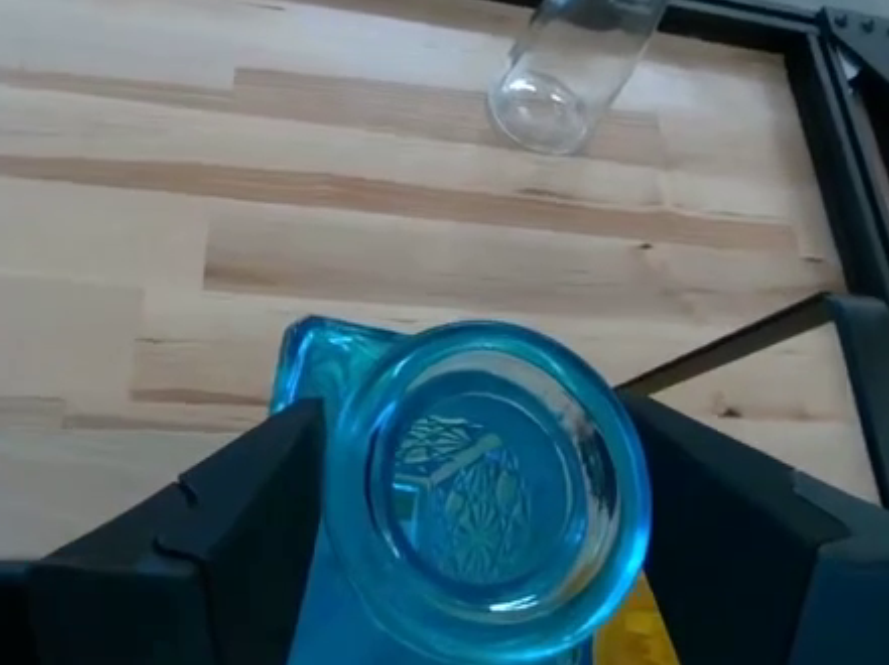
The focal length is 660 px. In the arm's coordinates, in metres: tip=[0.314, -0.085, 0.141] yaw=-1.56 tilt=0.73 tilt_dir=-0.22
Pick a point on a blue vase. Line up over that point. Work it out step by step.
Blue vase: pixel (486, 530)
Spot straight below the gripper: (471, 423)
Offset right in the image ≈ -0.001 m
Offset up in the image ≈ -0.018 m
Image right, in the arm's axes = (cos(yaw), sin(yaw)) = (cos(-1.56), sin(-1.56)) = (0.011, -1.000)
Image up, in the arm's axes = (-sin(yaw), cos(yaw)) = (1.000, 0.011)
Move = offset right * image right + offset up * image up = -0.001 * (0.011, -1.000) + (-0.018) * (1.000, 0.011) = (-0.018, 0.001) m
Goal = tip + move = (0.314, -0.085) + (-0.018, 0.001) = (0.296, -0.084) m
Length of the move = sqrt((-0.018)^2 + 0.001^2) = 0.018 m
Lined up to begin with (within 0.02 m)? 0.018 < 0.02, so yes
